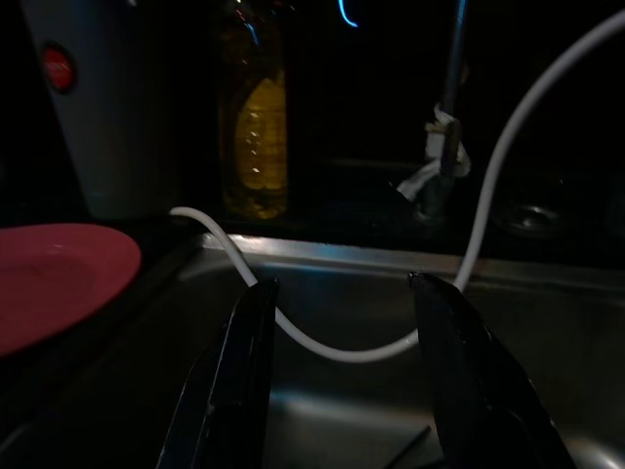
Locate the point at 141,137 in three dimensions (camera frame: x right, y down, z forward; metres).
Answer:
(-0.178, -0.094, 0.407)

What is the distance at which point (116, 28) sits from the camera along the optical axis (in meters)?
0.362

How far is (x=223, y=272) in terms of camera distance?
0.416 metres

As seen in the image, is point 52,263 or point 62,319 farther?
point 52,263

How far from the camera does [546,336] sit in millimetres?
388

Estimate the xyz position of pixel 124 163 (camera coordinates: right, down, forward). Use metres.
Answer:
(-0.197, -0.067, 0.409)

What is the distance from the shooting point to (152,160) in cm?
42.3

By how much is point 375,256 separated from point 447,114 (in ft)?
0.529

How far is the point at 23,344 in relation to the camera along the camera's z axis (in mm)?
226

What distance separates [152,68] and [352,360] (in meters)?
0.360

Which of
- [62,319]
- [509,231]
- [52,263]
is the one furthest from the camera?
[509,231]

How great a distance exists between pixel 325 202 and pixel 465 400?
42.5 centimetres

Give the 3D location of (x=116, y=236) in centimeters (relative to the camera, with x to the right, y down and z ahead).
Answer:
(-18.2, 0.9, 36.2)

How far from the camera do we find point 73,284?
317 millimetres

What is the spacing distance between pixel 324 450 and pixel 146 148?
0.380 metres

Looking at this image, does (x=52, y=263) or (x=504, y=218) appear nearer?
(x=52, y=263)

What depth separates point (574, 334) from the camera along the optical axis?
380 mm

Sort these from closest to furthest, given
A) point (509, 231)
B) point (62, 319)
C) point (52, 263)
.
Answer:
point (62, 319) < point (52, 263) < point (509, 231)

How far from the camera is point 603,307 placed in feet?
1.197

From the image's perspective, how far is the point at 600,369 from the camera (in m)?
0.383

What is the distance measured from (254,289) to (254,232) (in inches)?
13.70

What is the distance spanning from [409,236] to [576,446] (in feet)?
0.914

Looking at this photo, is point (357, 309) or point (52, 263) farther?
point (357, 309)
